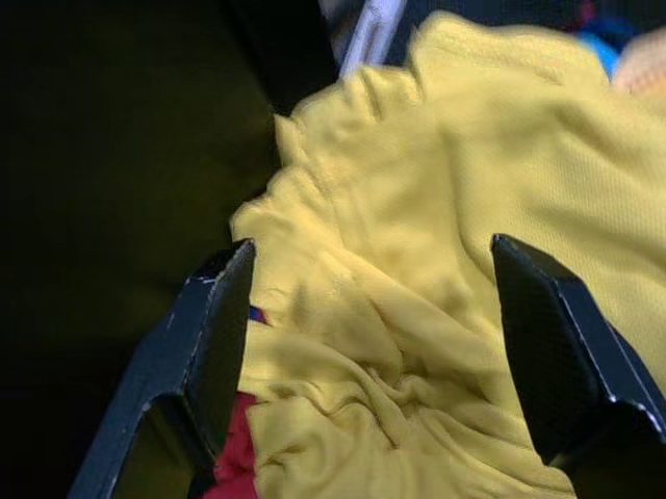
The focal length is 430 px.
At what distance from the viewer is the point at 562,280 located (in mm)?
81

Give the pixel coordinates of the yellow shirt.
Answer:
[447, 208]

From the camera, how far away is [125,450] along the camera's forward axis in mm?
60

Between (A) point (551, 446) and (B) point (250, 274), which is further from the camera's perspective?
(B) point (250, 274)

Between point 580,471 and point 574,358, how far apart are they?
21 millimetres

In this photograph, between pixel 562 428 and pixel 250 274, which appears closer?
pixel 562 428

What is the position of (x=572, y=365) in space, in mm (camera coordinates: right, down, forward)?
(42, 20, 72)

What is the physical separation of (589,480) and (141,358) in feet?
0.26

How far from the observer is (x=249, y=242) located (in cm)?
10.7

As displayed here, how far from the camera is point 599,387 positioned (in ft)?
0.22

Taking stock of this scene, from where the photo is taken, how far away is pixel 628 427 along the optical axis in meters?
0.07

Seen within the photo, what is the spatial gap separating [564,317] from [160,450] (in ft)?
0.24

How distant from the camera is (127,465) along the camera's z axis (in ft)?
0.20

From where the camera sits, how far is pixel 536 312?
86 mm

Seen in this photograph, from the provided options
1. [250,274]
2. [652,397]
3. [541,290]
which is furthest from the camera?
[250,274]

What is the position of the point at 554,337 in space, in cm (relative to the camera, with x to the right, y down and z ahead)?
(4.2, 1.6, 7.8)

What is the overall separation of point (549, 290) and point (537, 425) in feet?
0.09

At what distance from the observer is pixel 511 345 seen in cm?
9.9
